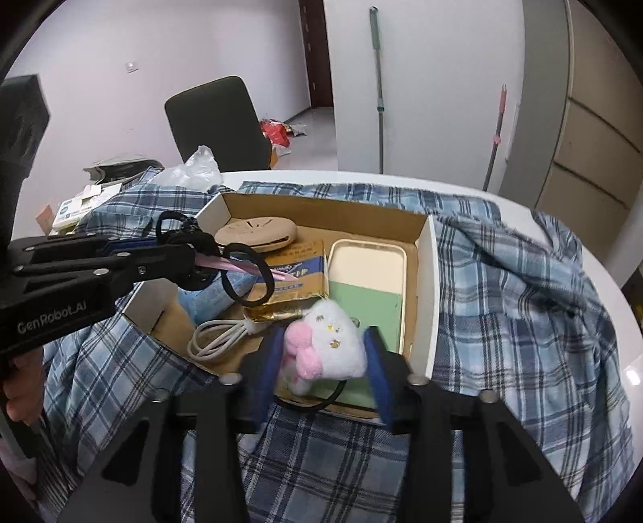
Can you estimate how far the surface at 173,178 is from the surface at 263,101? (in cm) 276.0cm
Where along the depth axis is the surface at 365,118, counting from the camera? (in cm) 107.4cm
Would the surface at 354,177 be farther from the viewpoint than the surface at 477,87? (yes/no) no
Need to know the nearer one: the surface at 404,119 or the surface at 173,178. the surface at 173,178
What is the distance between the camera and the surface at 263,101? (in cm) 235.0cm
